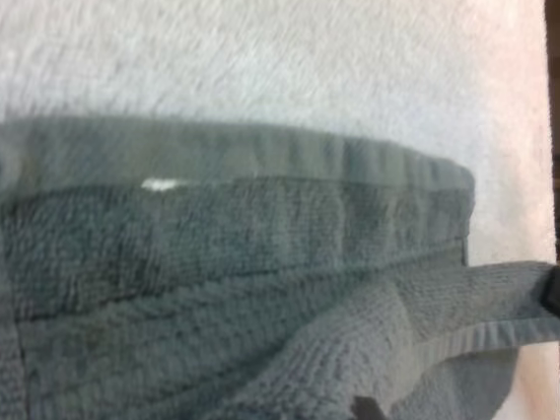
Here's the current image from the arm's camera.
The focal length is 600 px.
Operator: For this image, is the spot at (91, 254) less than 20 cm away from the camera? Yes or no?
Robot: Yes
Operator: Which is farther out, the spot at (308, 252) or the spot at (202, 32)?
Robot: The spot at (202, 32) is further away.
Operator: Which sits in front relative to the camera, the spot at (416, 100) or the spot at (58, 275)?
Robot: The spot at (58, 275) is closer.
Operator: So how far away from us is the spot at (453, 203) in this picture (cm)?
Robot: 32 cm or so.
